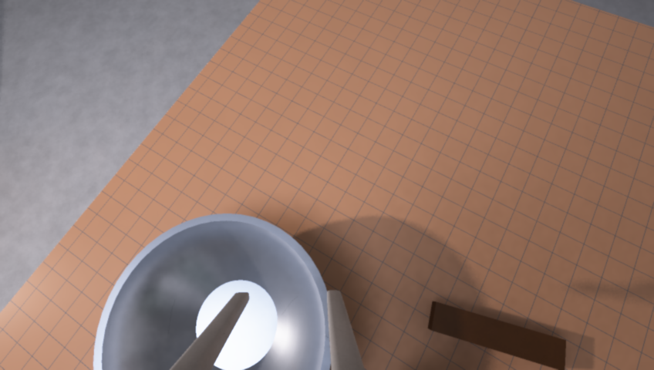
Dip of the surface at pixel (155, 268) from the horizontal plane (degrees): 57
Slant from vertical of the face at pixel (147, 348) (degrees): 44
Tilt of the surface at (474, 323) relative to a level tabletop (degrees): 0
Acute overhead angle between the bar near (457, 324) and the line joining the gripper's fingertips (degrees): 17
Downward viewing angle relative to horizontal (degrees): 71
